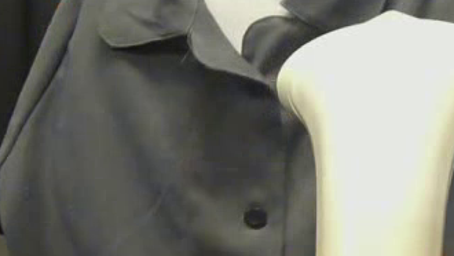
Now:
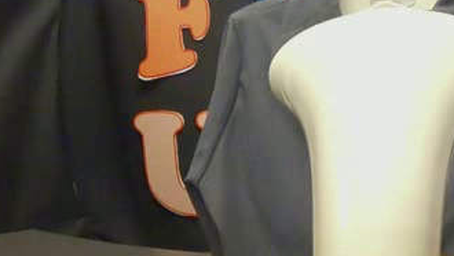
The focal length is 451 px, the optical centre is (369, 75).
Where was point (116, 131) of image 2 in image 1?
hidden
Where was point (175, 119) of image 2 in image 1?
hidden
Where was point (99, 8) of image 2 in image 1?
out of view
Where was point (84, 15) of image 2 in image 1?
out of view
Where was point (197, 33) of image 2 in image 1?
hidden
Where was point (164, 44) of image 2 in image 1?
hidden
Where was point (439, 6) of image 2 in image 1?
out of view
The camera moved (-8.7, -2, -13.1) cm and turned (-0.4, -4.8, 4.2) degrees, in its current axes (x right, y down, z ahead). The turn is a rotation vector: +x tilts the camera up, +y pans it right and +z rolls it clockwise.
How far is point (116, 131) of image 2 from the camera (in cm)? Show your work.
Same point in image 1: hidden, so can't triangulate
Depth ~ 110.6 cm
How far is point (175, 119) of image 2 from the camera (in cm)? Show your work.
Same point in image 1: hidden, so can't triangulate
Depth ~ 107.7 cm
